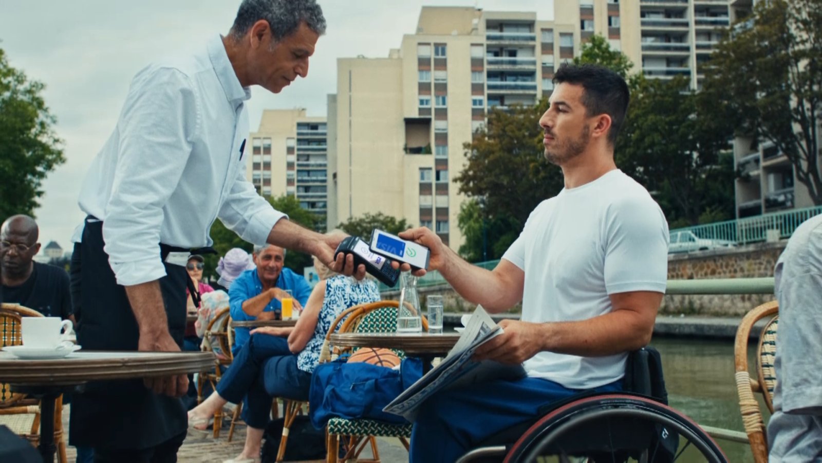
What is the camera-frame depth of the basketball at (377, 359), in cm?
478.9
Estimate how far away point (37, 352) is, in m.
2.371
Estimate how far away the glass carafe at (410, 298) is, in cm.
441.0
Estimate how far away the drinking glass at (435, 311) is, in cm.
453.5
